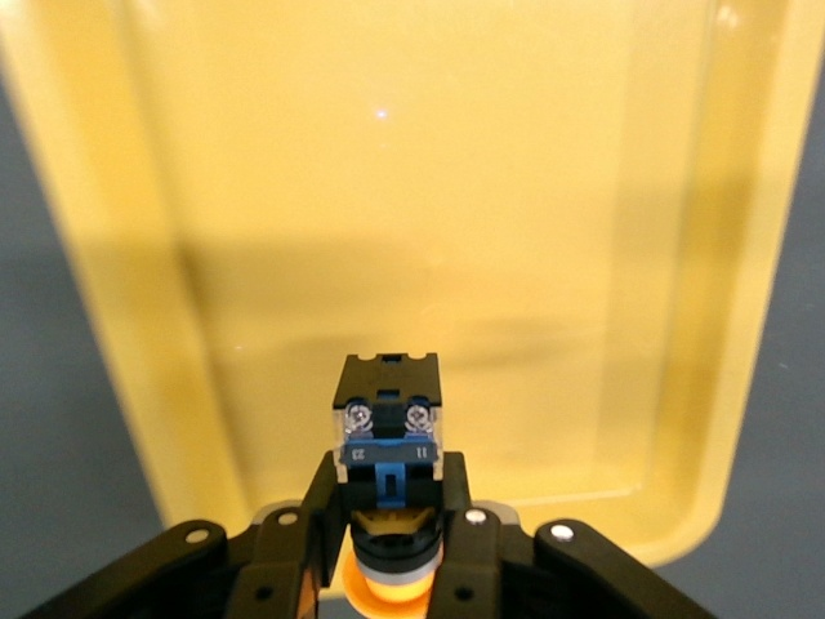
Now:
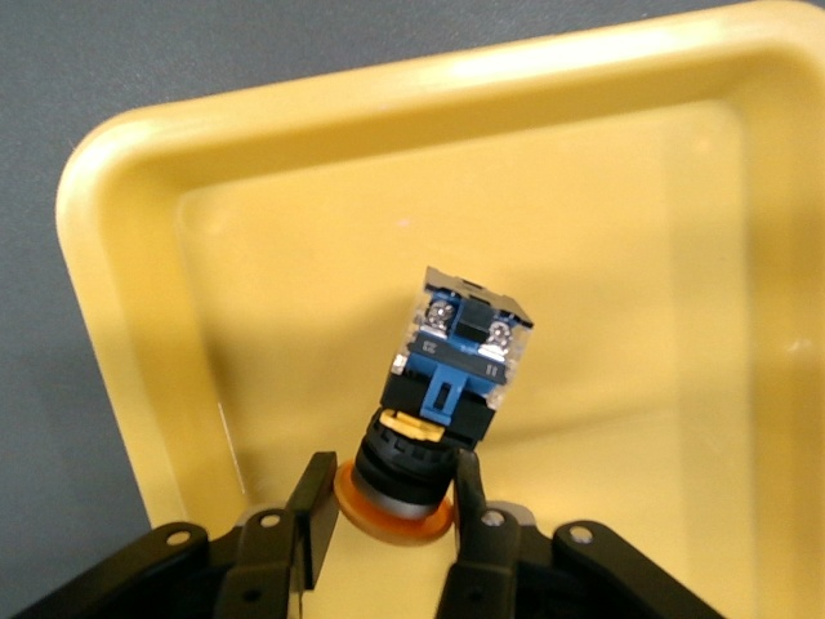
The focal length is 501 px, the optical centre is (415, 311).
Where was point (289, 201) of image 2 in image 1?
out of view
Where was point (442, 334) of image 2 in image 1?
moved
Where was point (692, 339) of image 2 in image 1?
[644, 115]
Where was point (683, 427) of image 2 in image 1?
[621, 211]
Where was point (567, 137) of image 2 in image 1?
out of view
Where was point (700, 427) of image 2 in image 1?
[638, 213]
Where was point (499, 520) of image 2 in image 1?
on the gripper
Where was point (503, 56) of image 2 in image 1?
out of view
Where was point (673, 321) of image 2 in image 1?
[627, 91]
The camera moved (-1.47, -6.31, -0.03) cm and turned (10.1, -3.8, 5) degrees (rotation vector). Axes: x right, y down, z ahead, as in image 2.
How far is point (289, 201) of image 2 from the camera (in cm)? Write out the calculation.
Same point in image 1: out of view, so can't triangulate
Depth by eye ≈ 18.9 cm
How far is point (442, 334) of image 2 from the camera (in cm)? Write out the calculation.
Same point in image 1: it moved, so can't triangulate
Depth by eye ≈ 13.7 cm
